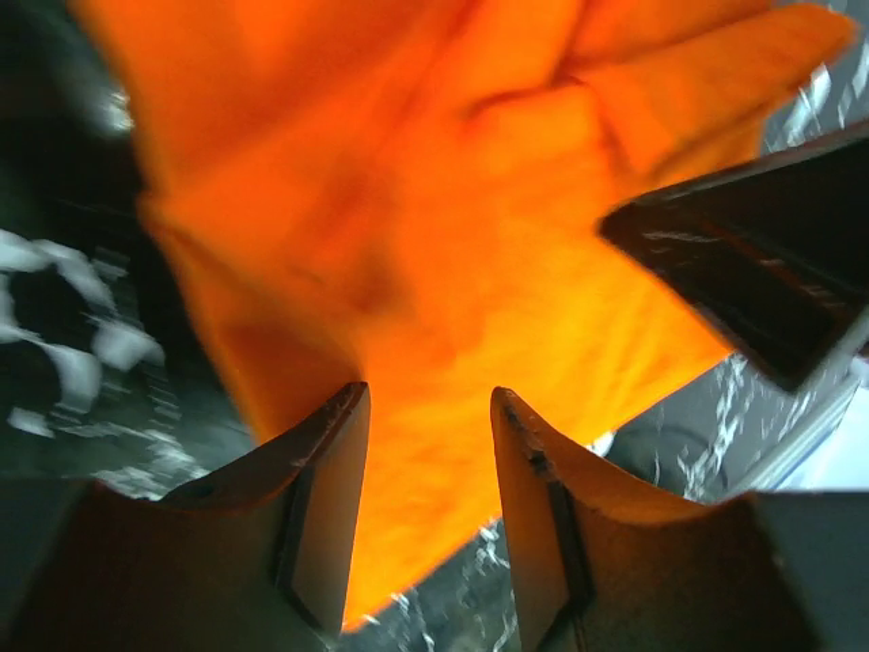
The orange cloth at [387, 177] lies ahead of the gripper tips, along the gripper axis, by 1.2 in.
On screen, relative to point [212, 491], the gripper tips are higher.
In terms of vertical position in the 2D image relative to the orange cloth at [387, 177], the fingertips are further down.
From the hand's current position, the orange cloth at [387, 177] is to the left.
